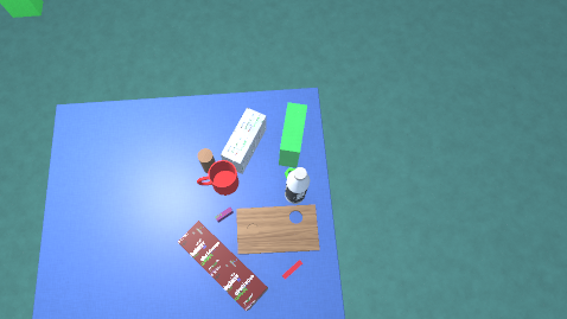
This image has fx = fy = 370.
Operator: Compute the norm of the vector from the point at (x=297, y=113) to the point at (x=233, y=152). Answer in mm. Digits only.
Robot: 200
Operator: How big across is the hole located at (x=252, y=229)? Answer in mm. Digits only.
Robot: 34
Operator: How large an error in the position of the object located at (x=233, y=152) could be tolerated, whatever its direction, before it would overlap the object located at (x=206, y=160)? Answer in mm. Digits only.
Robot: 20
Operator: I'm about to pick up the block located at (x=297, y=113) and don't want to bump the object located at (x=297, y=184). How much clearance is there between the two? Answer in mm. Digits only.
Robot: 50
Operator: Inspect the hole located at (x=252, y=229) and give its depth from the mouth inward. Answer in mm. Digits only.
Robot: 6
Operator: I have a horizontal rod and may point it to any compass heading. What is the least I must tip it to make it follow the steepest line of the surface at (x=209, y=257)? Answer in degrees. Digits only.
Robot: 0
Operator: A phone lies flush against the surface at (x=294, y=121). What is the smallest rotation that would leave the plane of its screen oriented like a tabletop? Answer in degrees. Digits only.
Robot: 0
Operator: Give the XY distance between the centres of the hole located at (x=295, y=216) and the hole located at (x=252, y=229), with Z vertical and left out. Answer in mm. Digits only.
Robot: 123
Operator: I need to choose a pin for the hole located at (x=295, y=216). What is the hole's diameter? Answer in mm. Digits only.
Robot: 37
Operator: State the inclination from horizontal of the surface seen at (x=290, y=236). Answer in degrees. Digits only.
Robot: 0
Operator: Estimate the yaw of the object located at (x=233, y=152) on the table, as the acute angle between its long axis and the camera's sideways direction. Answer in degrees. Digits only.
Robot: 65
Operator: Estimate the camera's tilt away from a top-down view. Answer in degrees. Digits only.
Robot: 22
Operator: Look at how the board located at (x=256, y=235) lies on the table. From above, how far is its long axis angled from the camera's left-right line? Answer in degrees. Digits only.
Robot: 4
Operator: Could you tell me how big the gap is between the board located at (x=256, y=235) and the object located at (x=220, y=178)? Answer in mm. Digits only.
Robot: 47
